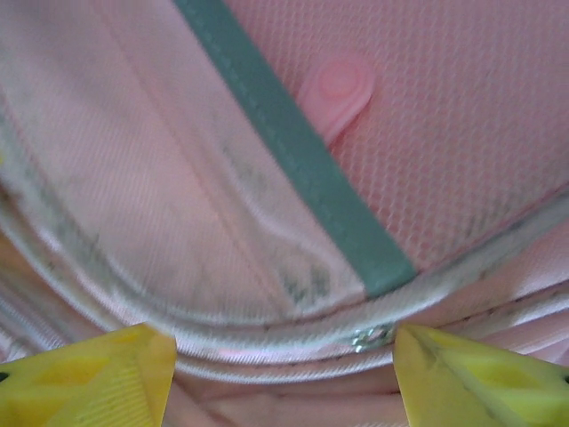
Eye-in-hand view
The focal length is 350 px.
Question: Now find how far pixel (x=270, y=386) is from the teal strip at (x=293, y=151).
Answer: 78 millimetres or so.

Question: Depth to the teal strip at (x=293, y=151), please.
Answer: It's about 72 millimetres away.

Question: Quick one: pixel (x=270, y=386) or pixel (x=121, y=382), which is farther out from the camera?
Answer: My answer is pixel (x=270, y=386).

Question: How far does the camera sit from pixel (x=337, y=187)?
Answer: Maybe 70 millimetres.

Question: Report the depth value at pixel (x=418, y=255).
Answer: I'd estimate 67 millimetres.

Question: Estimate how far from the lens pixel (x=229, y=245) is.
Answer: Its depth is about 76 millimetres.

Question: What distance separates pixel (x=131, y=111) from the camera?
Answer: That's 84 millimetres.

